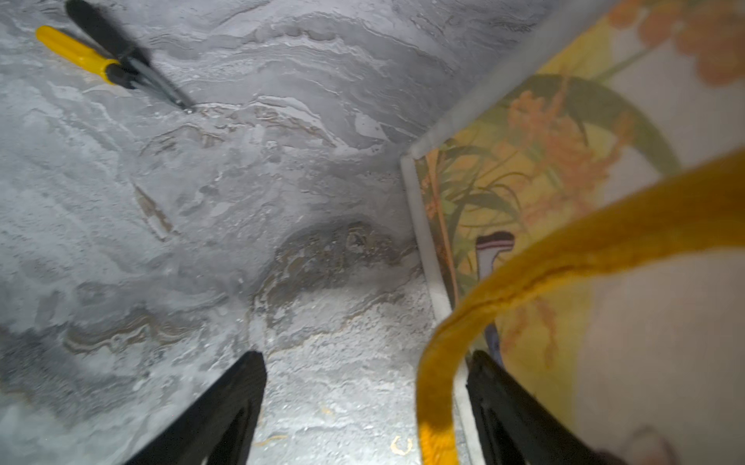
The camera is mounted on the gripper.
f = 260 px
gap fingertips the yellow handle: 32.8 centimeters.
